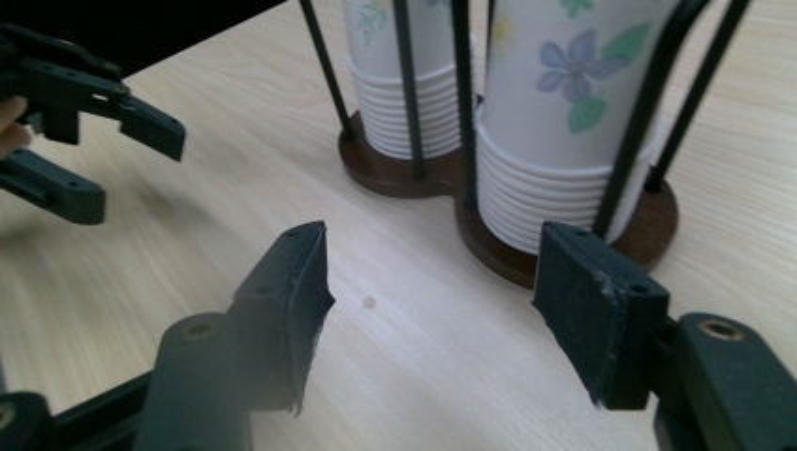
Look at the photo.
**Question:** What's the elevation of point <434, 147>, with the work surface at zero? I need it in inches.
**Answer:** 0.8 inches.

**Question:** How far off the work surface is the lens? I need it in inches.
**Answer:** 6.7 inches.

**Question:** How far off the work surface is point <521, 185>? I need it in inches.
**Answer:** 2.1 inches.

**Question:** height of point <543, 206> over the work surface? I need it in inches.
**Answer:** 1.8 inches.

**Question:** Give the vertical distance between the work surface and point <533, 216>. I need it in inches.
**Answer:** 1.5 inches.

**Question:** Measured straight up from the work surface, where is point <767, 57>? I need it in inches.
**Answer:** 0.0 inches.

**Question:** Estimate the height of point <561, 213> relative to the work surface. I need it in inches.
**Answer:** 1.7 inches.

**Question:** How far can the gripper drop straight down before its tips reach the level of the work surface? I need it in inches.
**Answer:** 3.2 inches.

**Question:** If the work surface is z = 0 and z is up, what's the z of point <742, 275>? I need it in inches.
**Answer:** 0.0 inches.

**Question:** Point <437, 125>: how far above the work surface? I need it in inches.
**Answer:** 1.4 inches.

